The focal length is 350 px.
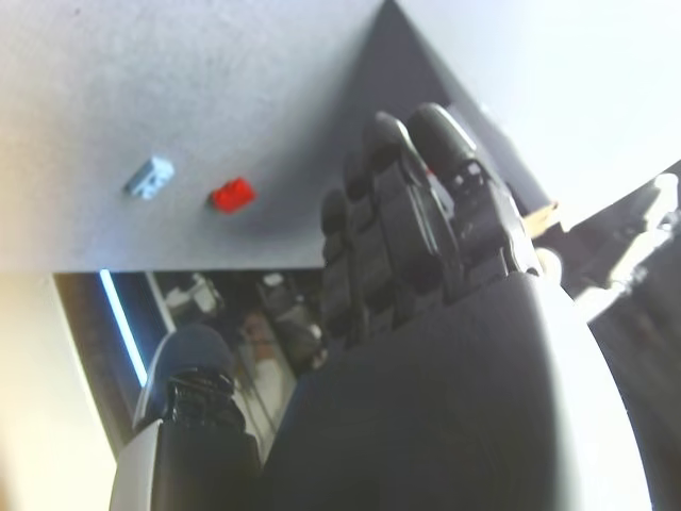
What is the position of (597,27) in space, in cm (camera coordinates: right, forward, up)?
(11.7, 17.2, 12.3)

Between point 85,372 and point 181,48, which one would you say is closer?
point 181,48

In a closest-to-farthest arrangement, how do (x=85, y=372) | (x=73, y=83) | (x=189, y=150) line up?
(x=73, y=83)
(x=189, y=150)
(x=85, y=372)

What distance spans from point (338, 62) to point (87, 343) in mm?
521

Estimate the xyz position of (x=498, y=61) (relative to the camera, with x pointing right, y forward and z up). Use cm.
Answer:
(7.4, 19.1, 11.6)

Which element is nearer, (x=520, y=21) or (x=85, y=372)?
(x=520, y=21)

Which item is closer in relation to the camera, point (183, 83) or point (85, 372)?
point (183, 83)

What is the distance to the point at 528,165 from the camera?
18.3 centimetres

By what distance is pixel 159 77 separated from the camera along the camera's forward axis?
0.651ft

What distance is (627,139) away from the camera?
6.45 inches

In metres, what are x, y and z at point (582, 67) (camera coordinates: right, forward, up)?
(0.110, 0.174, 0.103)

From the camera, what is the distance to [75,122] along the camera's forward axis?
19.7 centimetres

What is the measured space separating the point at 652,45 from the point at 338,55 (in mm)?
184

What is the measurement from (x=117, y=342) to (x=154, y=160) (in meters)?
0.405

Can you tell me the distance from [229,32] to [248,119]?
2.77 inches

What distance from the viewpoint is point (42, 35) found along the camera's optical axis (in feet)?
0.497

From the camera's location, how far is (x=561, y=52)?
17.8 centimetres

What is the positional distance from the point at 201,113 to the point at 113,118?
0.052m

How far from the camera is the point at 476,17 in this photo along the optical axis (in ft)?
0.648

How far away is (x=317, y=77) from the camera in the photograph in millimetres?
258

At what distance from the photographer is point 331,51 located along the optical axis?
0.242 metres

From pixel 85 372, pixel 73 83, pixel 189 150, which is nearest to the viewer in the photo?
pixel 73 83

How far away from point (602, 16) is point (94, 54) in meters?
0.255
